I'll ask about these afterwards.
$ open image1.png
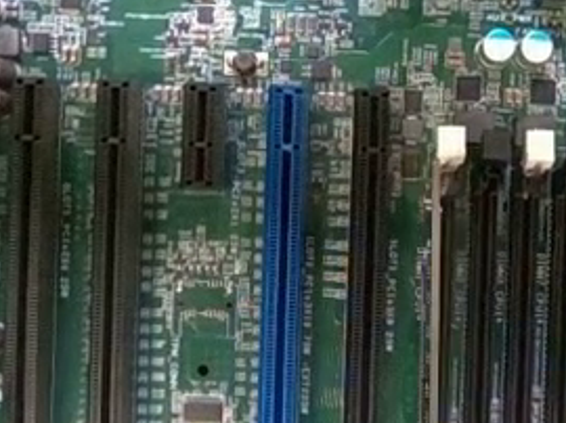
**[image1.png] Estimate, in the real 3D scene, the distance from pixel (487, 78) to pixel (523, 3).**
21 millimetres

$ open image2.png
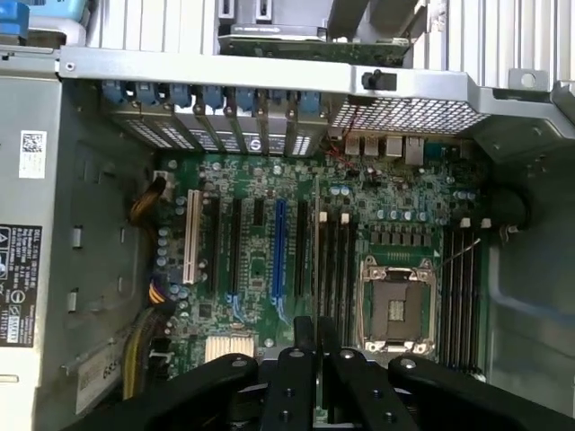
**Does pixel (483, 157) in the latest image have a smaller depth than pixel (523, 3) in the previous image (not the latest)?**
no

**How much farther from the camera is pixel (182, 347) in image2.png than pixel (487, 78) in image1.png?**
127 millimetres

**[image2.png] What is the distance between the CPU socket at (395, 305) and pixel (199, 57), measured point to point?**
273 millimetres

